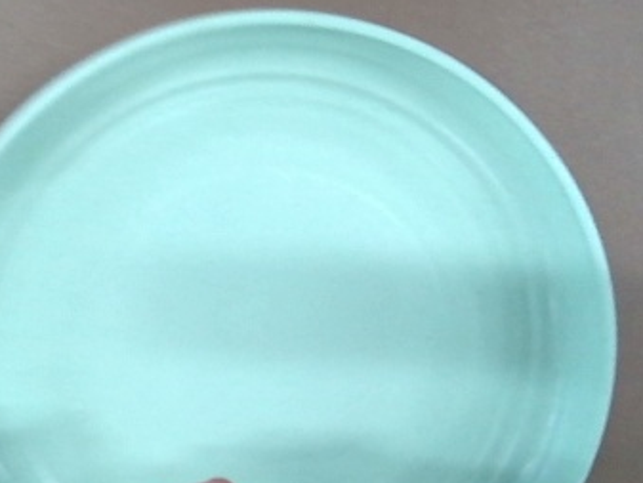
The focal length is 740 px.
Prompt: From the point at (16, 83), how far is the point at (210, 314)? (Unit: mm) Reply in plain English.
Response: In the real scene, the point at (16, 83) and the point at (210, 314) are separated by 88 millimeters, point to point.

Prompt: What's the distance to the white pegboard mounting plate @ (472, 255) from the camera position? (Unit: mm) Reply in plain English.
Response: This photo doesn't show any white pegboard mounting plate.

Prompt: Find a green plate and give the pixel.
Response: (266, 268)

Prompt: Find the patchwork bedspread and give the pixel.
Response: I don't see a patchwork bedspread.

